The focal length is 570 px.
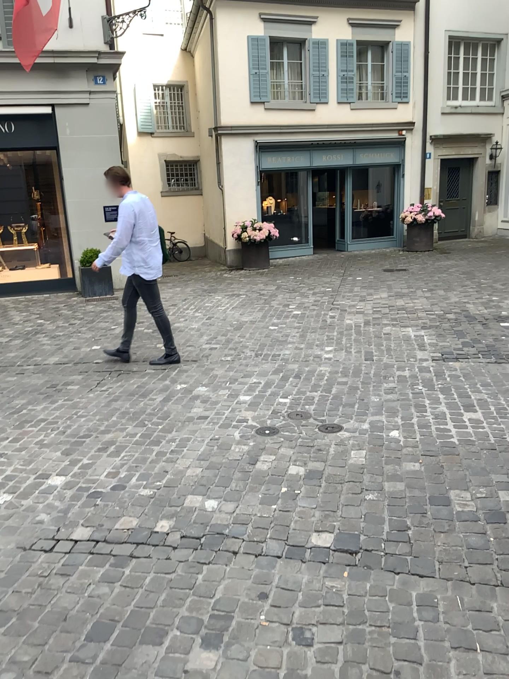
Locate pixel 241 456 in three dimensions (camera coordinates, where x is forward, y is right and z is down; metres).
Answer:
(3.44, -0.07, 0.75)

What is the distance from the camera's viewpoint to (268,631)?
2.07 metres

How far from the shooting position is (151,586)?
2361 mm

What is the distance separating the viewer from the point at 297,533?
8.79 feet

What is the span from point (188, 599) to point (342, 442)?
155 centimetres

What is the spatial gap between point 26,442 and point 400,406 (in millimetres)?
2597

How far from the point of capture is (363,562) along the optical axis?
2.45 metres

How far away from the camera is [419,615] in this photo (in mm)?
2127

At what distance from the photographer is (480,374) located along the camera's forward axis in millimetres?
4625

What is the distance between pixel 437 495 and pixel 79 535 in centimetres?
180

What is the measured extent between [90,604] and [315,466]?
145 cm

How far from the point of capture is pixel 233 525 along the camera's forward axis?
2.77 meters

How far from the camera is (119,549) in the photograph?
2629 mm

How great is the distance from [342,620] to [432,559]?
22.0 inches

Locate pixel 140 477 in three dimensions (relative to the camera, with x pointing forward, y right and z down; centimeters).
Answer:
(326, -65, 84)

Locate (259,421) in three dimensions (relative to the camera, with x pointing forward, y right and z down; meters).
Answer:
(3.93, 0.04, 0.62)

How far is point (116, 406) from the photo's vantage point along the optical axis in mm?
4352
